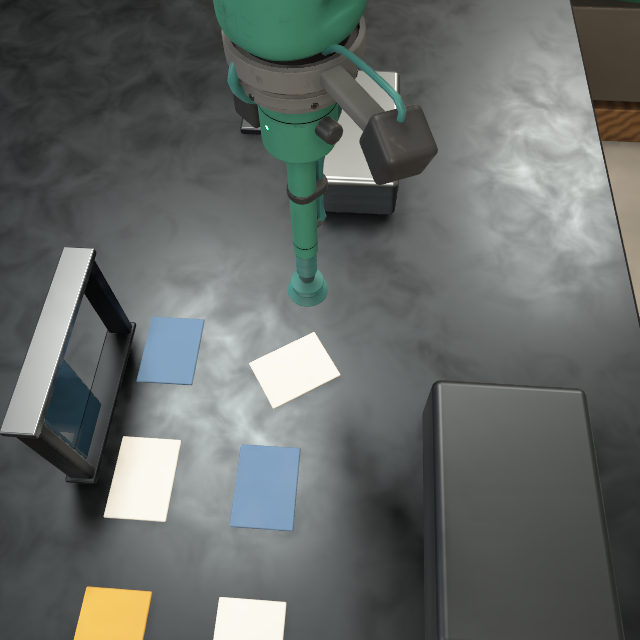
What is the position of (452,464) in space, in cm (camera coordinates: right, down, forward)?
(11.2, 12.3, 51.8)

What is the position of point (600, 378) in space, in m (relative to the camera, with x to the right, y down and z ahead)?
(0.295, 0.062, 0.643)

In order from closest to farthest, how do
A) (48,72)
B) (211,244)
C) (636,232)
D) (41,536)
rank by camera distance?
(41,536) → (211,244) → (48,72) → (636,232)

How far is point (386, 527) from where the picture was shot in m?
0.57

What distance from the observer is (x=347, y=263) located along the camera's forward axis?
72.1cm

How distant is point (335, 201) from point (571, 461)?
393mm

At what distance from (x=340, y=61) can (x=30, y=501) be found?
0.51 m

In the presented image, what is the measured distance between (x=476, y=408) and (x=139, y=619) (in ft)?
1.14

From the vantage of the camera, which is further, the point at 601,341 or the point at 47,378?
the point at 601,341

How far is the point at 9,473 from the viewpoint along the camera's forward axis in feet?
1.97

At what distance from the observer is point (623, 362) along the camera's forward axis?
0.65 metres

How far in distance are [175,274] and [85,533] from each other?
11.64 inches

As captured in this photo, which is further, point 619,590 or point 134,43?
point 134,43

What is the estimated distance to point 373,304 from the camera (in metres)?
0.69

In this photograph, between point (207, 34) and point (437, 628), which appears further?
point (207, 34)

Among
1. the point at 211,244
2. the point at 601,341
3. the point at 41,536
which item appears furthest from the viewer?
the point at 211,244

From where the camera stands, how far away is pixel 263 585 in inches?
21.53

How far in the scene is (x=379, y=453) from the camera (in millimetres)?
606

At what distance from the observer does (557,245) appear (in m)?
0.73

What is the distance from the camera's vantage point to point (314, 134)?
32.9cm

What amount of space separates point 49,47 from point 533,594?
3.159 feet

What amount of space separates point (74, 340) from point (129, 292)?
0.08m

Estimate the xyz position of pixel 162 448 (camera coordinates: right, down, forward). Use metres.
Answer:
(-0.157, 0.128, 0.608)
